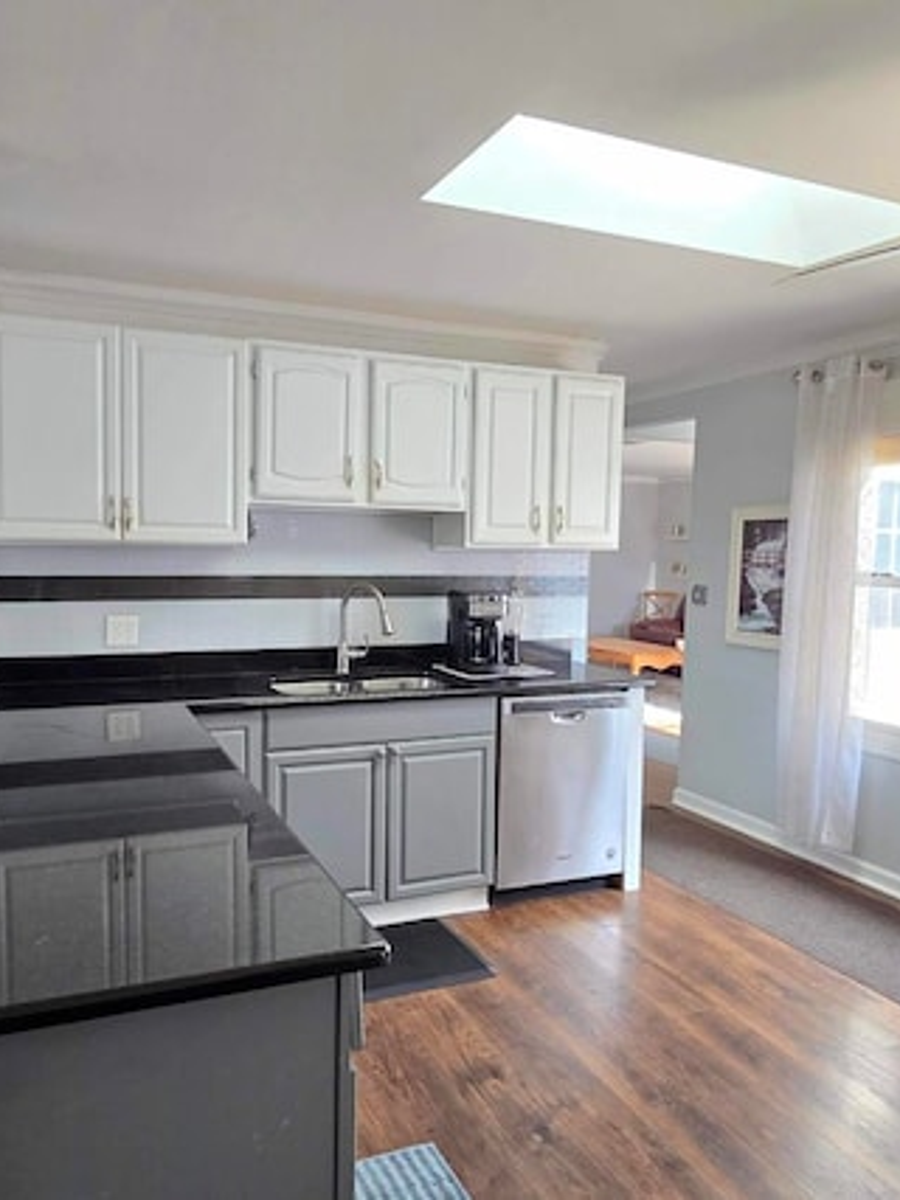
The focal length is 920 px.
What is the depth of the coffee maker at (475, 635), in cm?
389.5
